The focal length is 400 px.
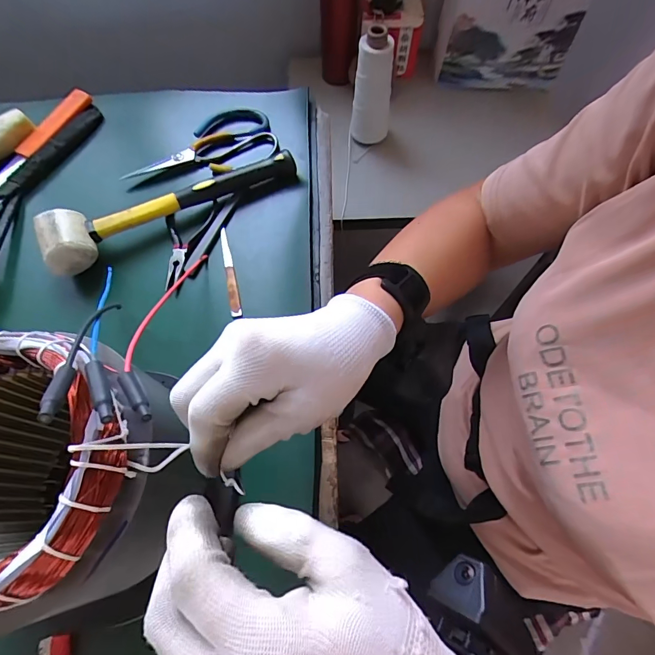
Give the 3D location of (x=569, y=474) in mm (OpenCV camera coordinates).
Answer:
(140, 85, 233)

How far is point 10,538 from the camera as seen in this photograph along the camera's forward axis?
0.261m

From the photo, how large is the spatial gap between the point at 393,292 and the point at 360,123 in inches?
22.48

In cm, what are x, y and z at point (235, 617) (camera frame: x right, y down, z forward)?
(-3.1, 9.8, 13.6)

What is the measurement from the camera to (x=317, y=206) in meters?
0.475

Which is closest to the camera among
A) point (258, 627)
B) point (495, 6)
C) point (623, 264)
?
point (258, 627)

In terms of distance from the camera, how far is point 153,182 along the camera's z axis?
1.654ft

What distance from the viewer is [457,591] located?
8.11 inches

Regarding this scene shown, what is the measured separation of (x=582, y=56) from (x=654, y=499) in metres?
0.874

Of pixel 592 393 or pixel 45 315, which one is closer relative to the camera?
pixel 592 393

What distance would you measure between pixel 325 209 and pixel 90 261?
26.2 cm

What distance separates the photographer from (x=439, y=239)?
0.311 metres

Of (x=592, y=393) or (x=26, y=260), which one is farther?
(x=26, y=260)

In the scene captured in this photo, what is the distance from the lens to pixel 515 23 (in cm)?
67.4

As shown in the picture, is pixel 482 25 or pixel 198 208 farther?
pixel 482 25

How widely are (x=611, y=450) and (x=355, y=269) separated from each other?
563mm

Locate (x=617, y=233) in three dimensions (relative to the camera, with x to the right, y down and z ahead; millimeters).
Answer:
(167, -54, 232)

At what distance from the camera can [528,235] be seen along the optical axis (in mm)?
303

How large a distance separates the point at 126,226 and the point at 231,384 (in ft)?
1.113

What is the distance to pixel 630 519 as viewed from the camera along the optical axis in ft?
0.675

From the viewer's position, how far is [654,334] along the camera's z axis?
21.3 centimetres

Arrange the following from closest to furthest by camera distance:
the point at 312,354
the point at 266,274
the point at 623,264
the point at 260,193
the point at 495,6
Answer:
the point at 312,354 < the point at 623,264 < the point at 266,274 < the point at 260,193 < the point at 495,6

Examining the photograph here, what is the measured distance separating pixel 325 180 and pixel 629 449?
0.406 m
